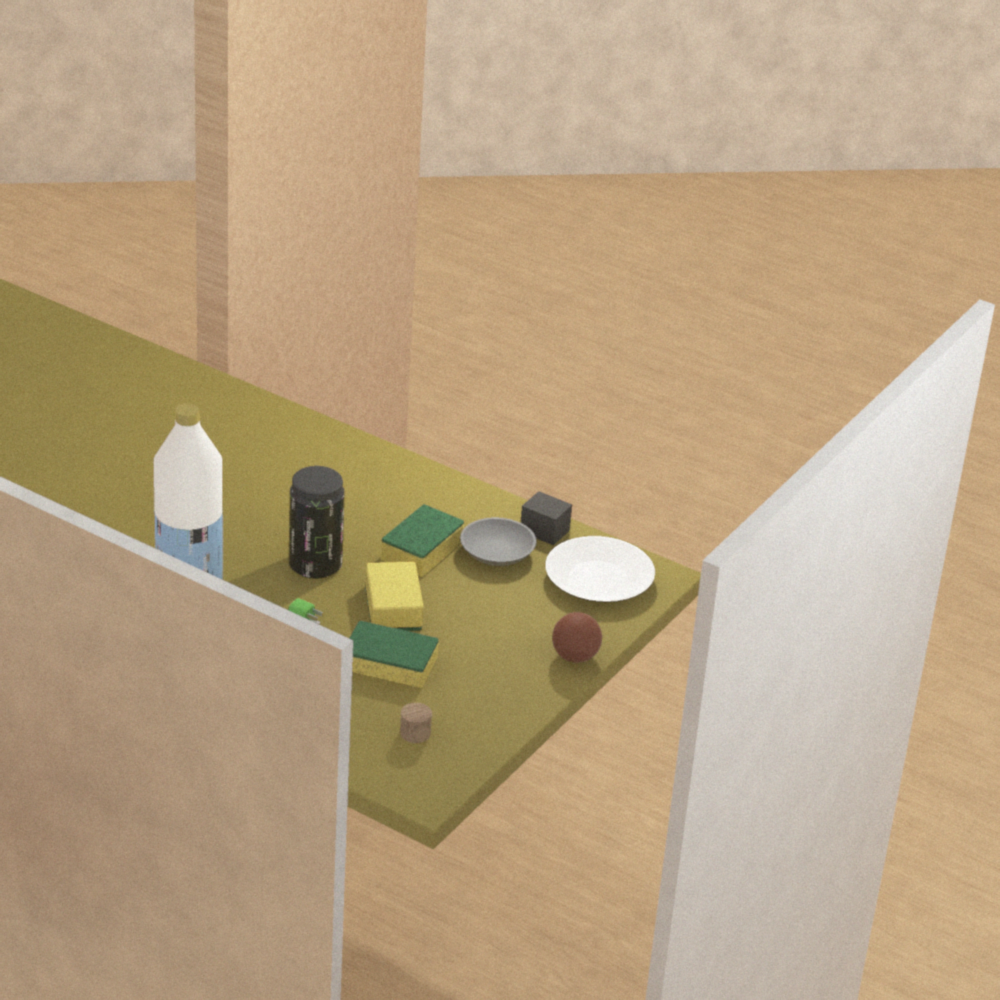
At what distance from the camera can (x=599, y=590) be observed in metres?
3.48

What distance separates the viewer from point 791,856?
3194 mm

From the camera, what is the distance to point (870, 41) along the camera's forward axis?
611.9 cm

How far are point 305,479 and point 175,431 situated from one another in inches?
9.43

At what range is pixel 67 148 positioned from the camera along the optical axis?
5961 millimetres

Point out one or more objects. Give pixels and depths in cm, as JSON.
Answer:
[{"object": "sponge", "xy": [423, 539], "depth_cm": 349.2}, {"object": "plug", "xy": [305, 610], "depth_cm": 336.0}]

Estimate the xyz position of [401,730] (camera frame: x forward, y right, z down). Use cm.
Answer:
(319.5, -12.5, 29.2)

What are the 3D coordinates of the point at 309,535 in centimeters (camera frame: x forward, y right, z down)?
(341.8, -25.8, 4.8)

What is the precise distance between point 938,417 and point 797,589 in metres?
0.36

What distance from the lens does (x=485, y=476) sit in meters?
5.08

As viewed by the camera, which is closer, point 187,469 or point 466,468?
point 187,469

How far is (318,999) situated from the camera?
296.3 centimetres

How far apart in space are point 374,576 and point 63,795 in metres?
0.56

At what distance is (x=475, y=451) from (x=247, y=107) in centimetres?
121.5

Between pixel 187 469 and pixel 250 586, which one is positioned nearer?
pixel 187 469

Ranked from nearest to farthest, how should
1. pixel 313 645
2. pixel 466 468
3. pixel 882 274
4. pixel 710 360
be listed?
pixel 313 645
pixel 466 468
pixel 710 360
pixel 882 274

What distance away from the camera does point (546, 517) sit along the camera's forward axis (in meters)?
3.55

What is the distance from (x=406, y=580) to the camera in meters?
3.41
